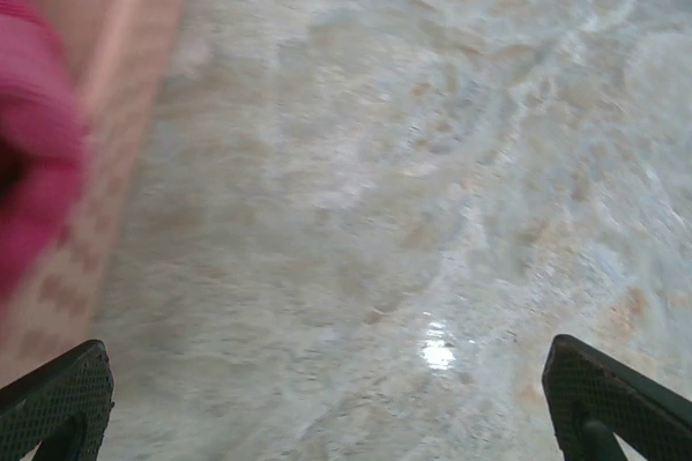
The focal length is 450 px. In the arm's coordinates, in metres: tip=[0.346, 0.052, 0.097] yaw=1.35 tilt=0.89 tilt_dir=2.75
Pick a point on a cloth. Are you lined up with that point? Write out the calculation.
Cloth: pixel (17, 146)
Where the gripper would land if lowered straight down: (284, 383)
Offset right in the image: about -0.061 m
Offset up in the image: about 0.035 m
Image right, in the arm's axes = (cos(yaw), sin(yaw)) = (cos(1.35), sin(1.35)) = (0.219, 0.976)
Image up, in the arm's axes = (-sin(yaw), cos(yaw)) = (-0.976, 0.219)
Move = offset right * image right + offset up * image up = -0.061 * (0.219, 0.976) + 0.035 * (-0.976, 0.219) = (-0.048, -0.052) m
Target = tip + move = (0.346, 0.052) + (-0.048, -0.052) = (0.298, 0.000) m
Distance to move = sqrt((-0.048)^2 + (-0.052)^2) = 0.071 m
Lined up (within 0.02 m)? 0.071 >= 0.02, so no
